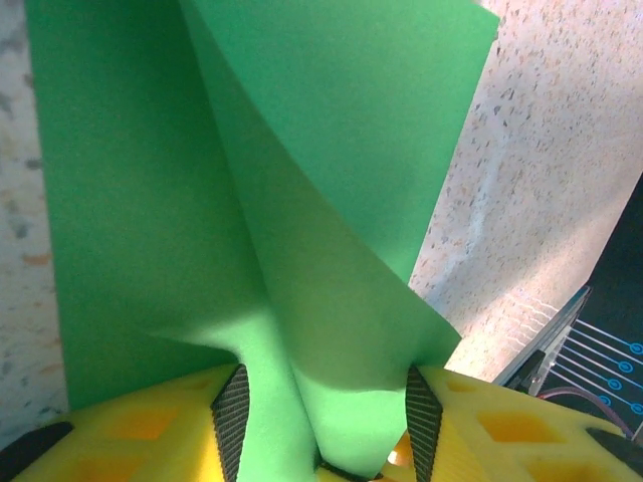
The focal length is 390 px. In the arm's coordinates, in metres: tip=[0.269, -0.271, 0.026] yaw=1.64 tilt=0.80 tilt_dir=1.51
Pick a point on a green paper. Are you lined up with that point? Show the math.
Green paper: pixel (259, 245)
Going straight down, the gripper lands at: (299, 360)
Error right in the picture ≈ -0.005 m
Error up in the picture ≈ 0.034 m
Picture right, in the arm's axes = (cos(yaw), sin(yaw)) = (cos(1.64), sin(1.64)) = (-0.069, 0.998)
Picture up, in the arm's axes = (-sin(yaw), cos(yaw)) = (-0.998, -0.069)
Move = error right × picture right + error up × picture up = -0.005 × (-0.069, 0.998) + 0.034 × (-0.998, -0.069) = (-0.034, -0.007) m
Goal = tip + move = (0.269, -0.271) + (-0.034, -0.007) = (0.235, -0.278) m
Length of the move = √((-0.034)² + (-0.007)²) = 0.035 m
Lined up (within 0.02 m)? 0.035 ≥ 0.02, so no
